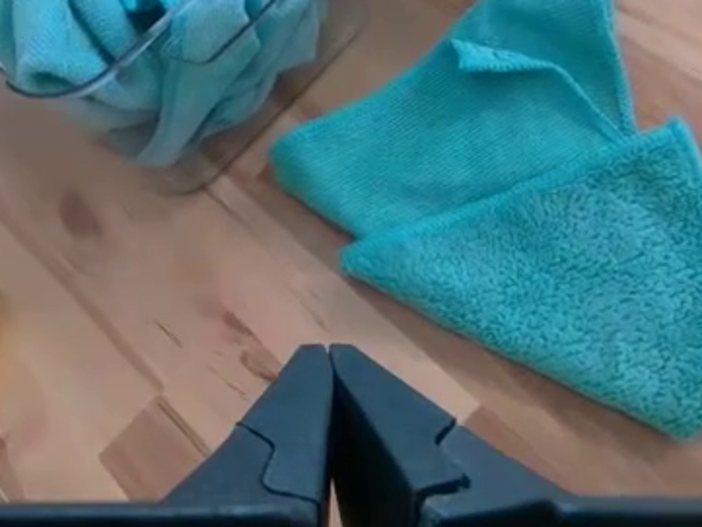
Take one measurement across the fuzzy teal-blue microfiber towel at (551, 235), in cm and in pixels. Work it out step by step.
True size ≈ 17.7 cm
Endpoints: (443, 40), (659, 429)
Size in the image = √((659 − 443)² + (429 − 40)²) = 445 px
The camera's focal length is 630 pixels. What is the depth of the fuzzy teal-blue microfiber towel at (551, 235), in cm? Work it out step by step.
Distance from the camera = focal length × true size ÷ size in the image = 630 × 17.7 ÷ 445 = 25.1 cm
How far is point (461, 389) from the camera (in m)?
0.252
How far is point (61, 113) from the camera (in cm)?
35.2
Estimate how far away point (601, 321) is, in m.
0.235
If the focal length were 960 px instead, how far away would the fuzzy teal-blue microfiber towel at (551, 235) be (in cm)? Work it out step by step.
Distance from the camera = focal length × true size ÷ size in the image = 960 × 17.7 ÷ 445 = 38.2 cm
